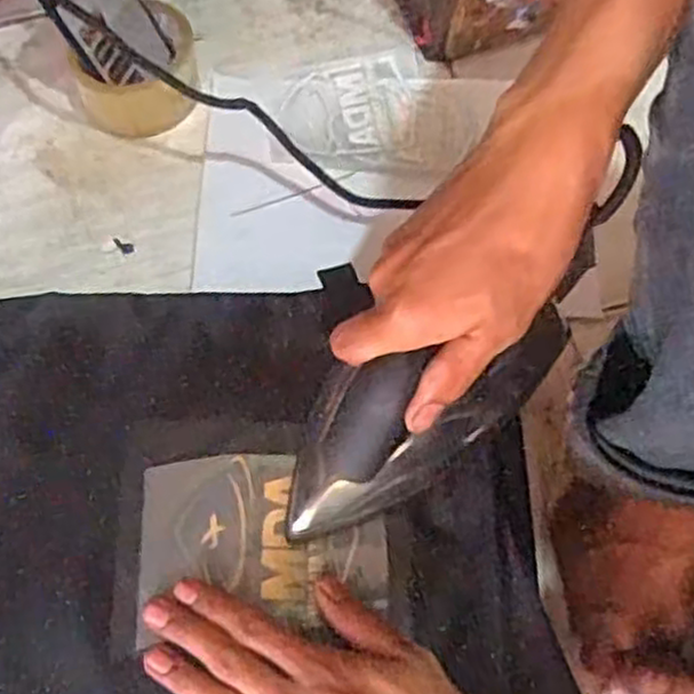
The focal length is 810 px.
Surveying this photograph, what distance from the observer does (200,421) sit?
0.46 meters

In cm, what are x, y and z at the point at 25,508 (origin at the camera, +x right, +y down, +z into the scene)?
(-17.6, 8.8, 42.3)

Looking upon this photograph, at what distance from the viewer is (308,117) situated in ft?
2.16

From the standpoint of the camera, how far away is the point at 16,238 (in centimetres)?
61.1

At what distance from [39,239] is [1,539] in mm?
277

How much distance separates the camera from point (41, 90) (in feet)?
2.17

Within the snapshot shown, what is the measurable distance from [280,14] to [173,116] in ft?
0.47

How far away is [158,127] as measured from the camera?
2.114 ft

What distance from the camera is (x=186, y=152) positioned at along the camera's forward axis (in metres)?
0.65

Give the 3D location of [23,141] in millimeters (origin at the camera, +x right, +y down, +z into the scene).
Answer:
(-263, -166, 643)

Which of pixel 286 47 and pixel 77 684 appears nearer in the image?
pixel 77 684

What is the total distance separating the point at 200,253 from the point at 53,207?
0.424 feet

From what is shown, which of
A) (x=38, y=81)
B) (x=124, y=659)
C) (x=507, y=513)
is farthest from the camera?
(x=38, y=81)

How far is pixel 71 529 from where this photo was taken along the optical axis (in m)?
0.42

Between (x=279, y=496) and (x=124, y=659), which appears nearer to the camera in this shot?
(x=124, y=659)

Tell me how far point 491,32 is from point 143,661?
1.749 feet

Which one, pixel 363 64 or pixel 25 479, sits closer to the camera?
pixel 25 479

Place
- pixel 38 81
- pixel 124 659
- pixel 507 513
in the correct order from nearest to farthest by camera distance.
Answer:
pixel 124 659 → pixel 507 513 → pixel 38 81

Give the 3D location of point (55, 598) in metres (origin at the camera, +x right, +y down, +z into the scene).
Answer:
(-0.155, 0.133, 0.408)

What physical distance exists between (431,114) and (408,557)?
14.67 inches

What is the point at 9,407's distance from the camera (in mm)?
432

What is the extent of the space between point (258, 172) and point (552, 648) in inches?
15.80

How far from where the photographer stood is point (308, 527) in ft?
1.42
